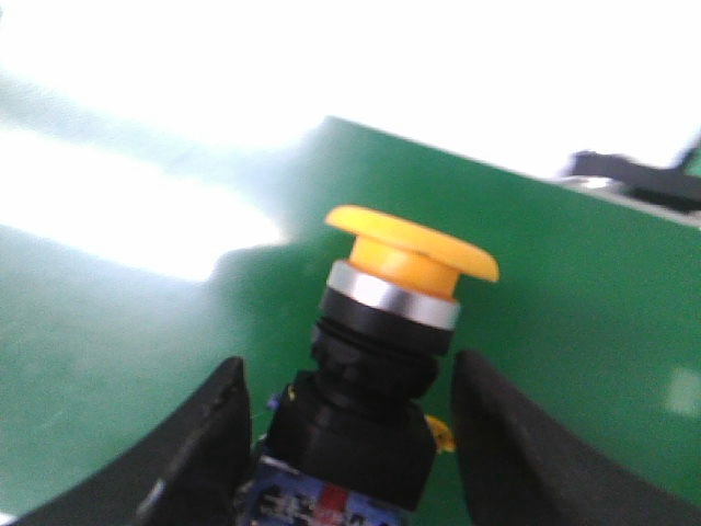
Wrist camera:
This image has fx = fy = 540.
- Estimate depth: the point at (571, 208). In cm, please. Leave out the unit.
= 19.3
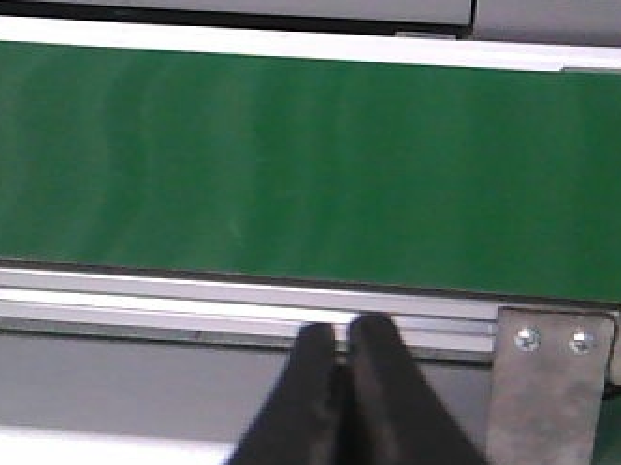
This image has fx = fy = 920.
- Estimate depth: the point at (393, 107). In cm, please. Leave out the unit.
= 36.1
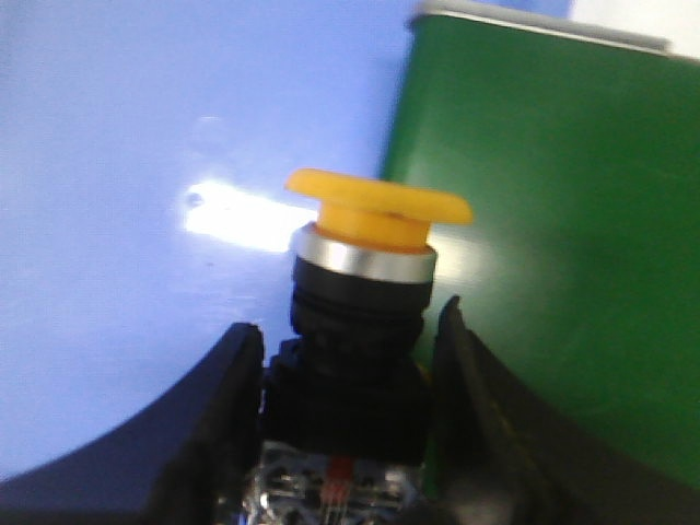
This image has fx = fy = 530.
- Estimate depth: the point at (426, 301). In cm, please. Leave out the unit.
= 11.1
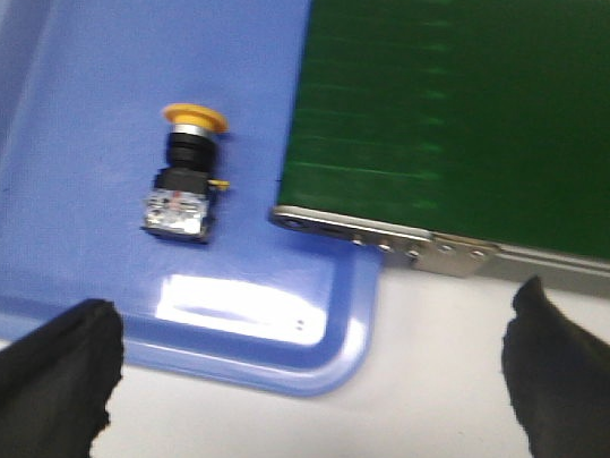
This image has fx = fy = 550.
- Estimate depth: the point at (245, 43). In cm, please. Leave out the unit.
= 37.7
